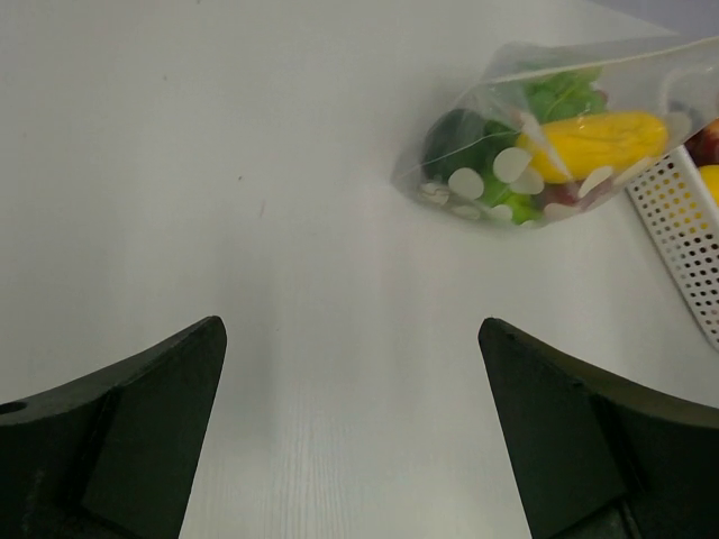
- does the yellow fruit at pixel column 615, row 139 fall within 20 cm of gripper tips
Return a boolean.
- False
